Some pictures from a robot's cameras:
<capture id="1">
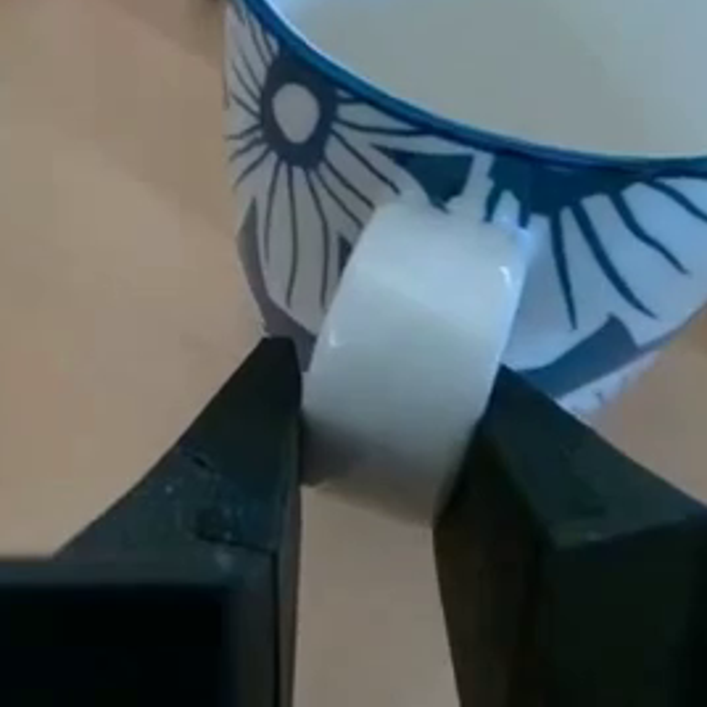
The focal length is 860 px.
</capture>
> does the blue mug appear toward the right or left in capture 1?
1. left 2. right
2
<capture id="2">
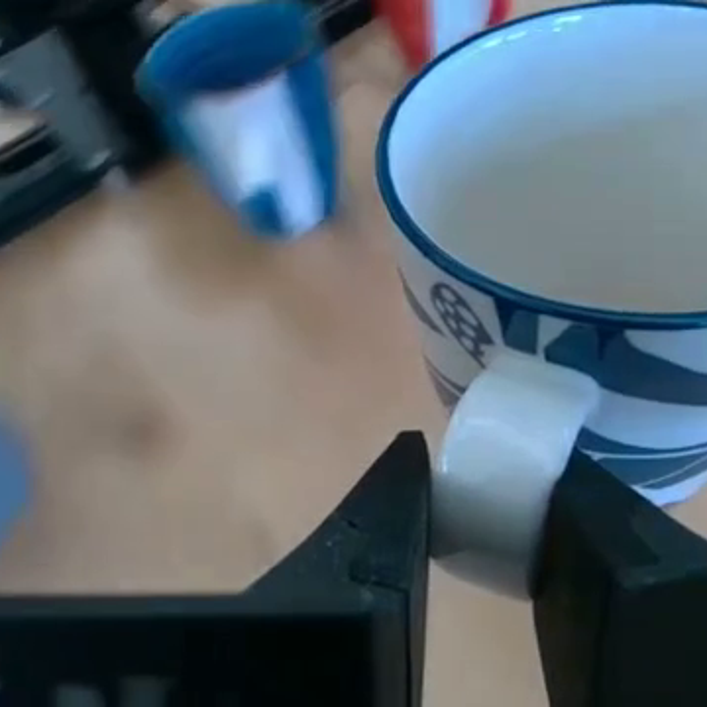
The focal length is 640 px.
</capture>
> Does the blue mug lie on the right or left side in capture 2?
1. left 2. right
1
